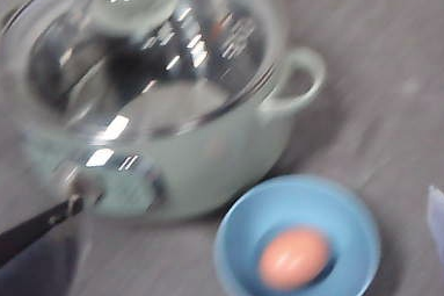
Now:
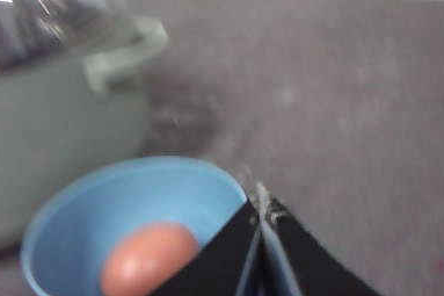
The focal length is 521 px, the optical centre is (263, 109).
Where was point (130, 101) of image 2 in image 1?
[284, 117]
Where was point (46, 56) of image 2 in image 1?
[235, 104]
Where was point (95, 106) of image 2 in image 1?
[261, 130]
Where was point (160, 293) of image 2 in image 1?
on the gripper
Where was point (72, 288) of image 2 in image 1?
[238, 267]
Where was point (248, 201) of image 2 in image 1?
on the gripper
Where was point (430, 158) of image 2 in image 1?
out of view
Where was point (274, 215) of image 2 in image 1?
on the gripper
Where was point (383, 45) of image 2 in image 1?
out of view
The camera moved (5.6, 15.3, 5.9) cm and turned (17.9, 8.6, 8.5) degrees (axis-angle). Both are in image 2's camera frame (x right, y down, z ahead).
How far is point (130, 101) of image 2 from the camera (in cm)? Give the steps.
Match in image 1: (284, 117)
Lens distortion: small
Corrected for the turn = (284, 117) rotated by (-17.9, -8.6, -8.5) degrees = (218, 289)
Disparity in y = 289 − 101 = 188 px
Pixels from centre = 289 − 109 = 180 px
Depth = (focal length × move down − pixels from centre × move ahead) / disparity = (521 × 15.3 − 180 × 5.9) / 188 = (7971.3 − 1062) / 188 = 6909.3 / 188 = 36.8 cm
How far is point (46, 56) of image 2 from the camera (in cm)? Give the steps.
Match in image 1: (235, 104)
Lens distortion: small
Corrected for the turn = (235, 104) rotated by (-17.9, -8.6, -8.5) degrees = (164, 284)
Disparity in y = 284 − 56 = 228 px
Pixels from centre = 284 − 109 = 175 px
Depth = (focal length × move down − pixels from centre × move ahead) / disparity = (521 × 15.3 − 175 × 5.9) / 228 = (7971.3 − 1032.5) / 228 = 6938.8 / 228 = 30.4 cm
